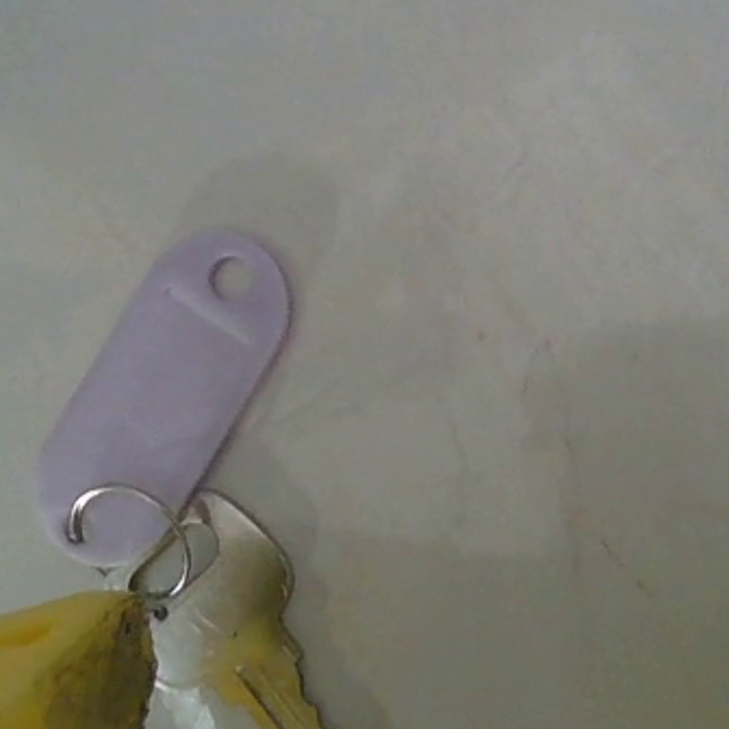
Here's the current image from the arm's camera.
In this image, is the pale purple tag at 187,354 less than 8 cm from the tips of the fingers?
Yes
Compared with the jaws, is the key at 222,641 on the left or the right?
Left
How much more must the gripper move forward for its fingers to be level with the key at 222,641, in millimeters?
13 mm
